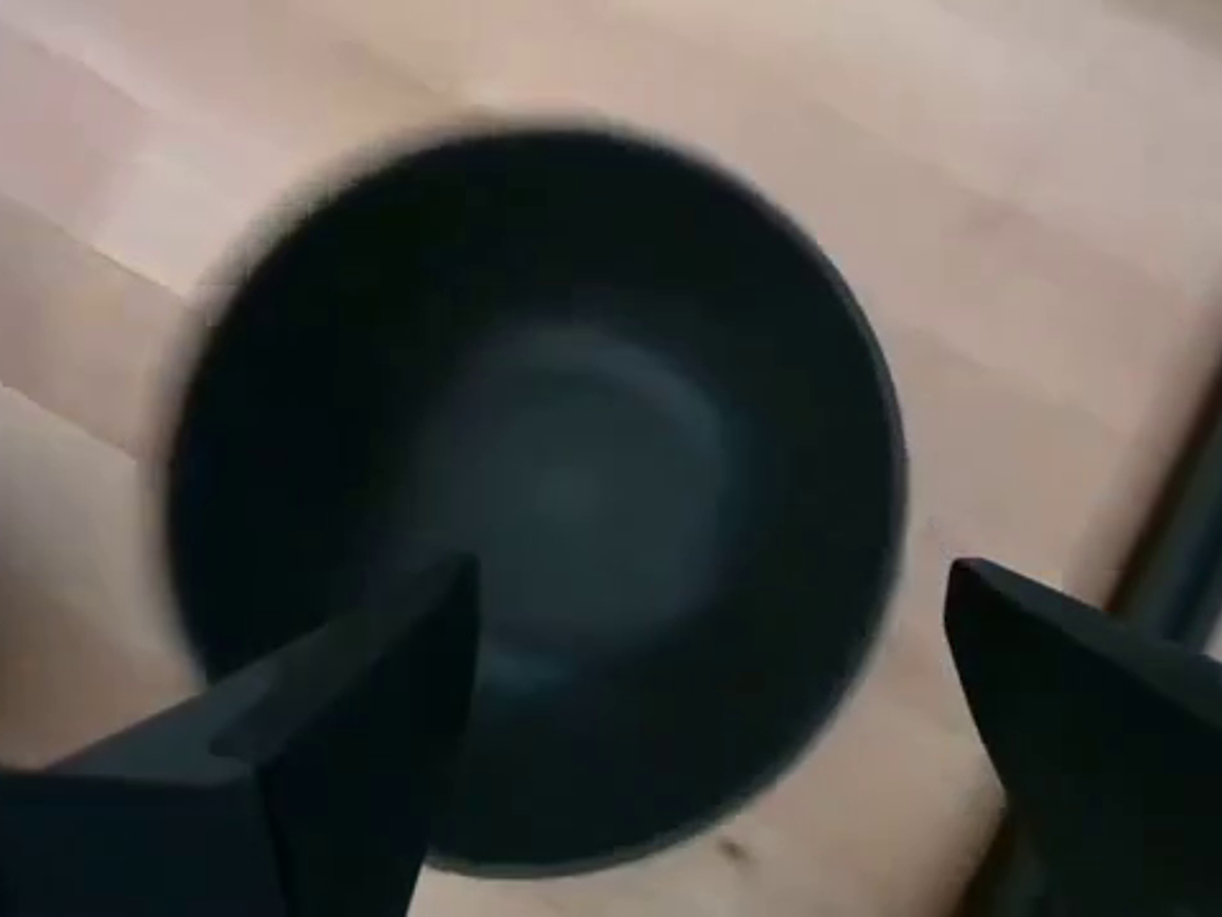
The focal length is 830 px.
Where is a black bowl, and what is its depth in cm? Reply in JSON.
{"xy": [543, 370], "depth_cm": 24.1}
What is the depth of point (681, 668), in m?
0.223
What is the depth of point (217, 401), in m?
0.183
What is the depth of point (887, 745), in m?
0.227
